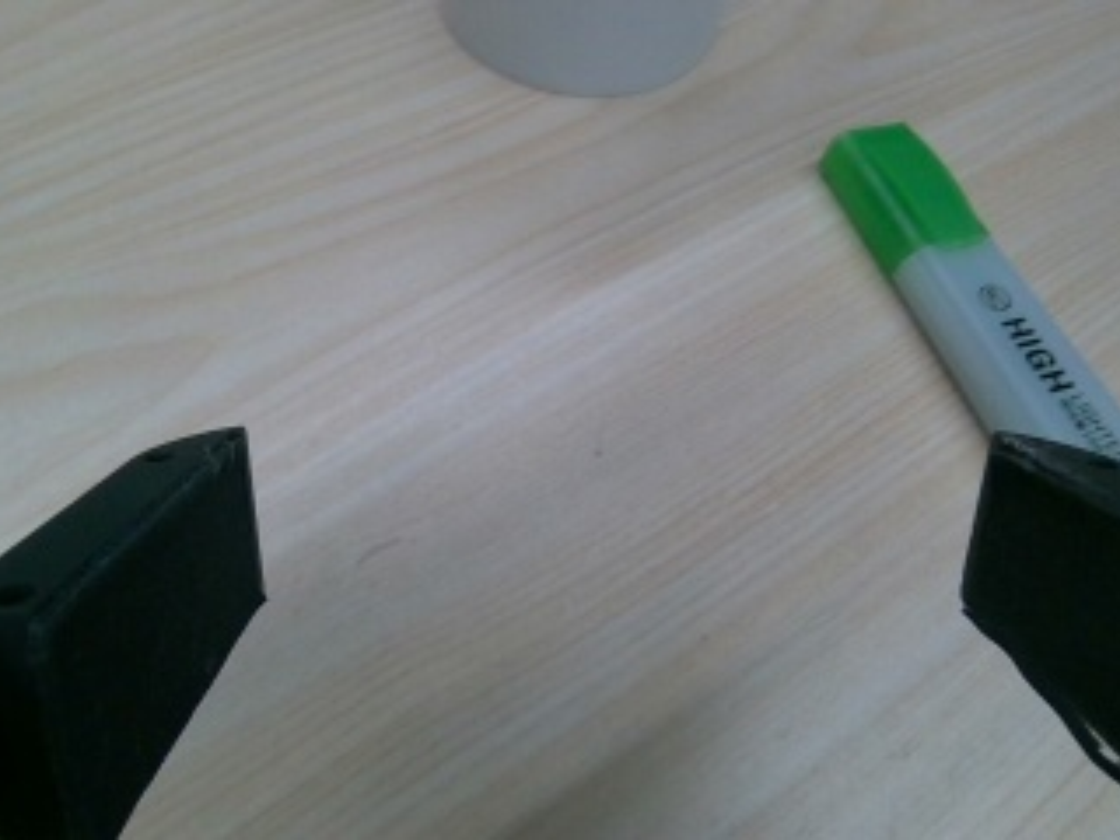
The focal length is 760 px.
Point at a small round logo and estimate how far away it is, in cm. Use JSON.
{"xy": [992, 295], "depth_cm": 17.0}
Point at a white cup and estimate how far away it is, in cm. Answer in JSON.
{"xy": [582, 47], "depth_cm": 19.7}
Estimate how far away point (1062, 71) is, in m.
0.237
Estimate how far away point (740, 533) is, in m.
0.152
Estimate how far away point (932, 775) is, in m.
0.133
